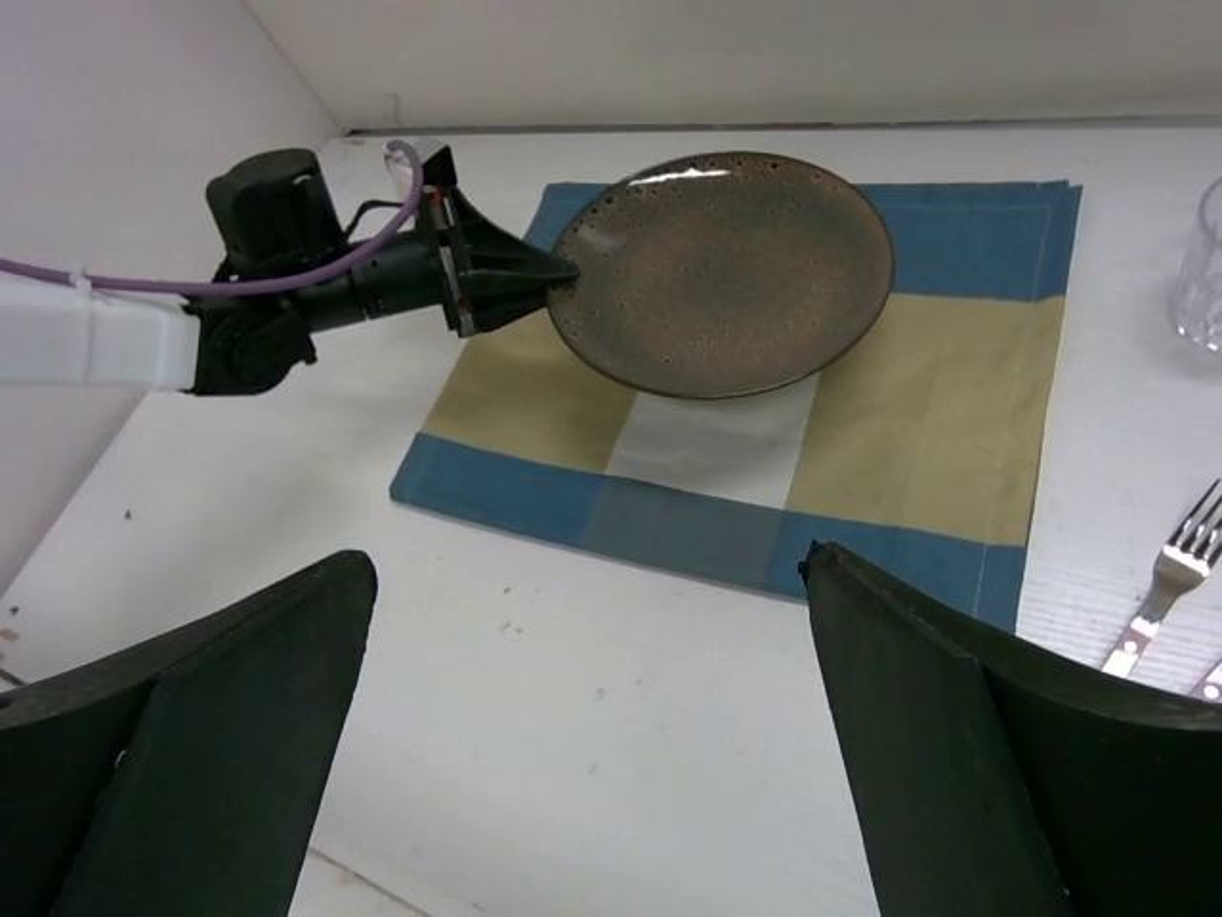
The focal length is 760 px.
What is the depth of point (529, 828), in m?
0.466
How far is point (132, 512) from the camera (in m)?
0.729
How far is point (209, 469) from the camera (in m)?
0.724
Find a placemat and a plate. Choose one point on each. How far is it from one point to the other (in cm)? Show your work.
Placemat: pixel (898, 457), depth ≈ 50.2 cm
Plate: pixel (736, 268), depth ≈ 55.9 cm
Difference in the image plane ≈ 17.2 cm
Depth difference = 55.9 - 50.2 = 5.7 cm
Straight-line distance = sqrt(difference in the image plane^2 + depth difference^2) = sqrt(17.2^2 + 5.7^2) = 18.1 cm
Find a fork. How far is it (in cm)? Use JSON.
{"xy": [1186, 562], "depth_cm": 41.8}
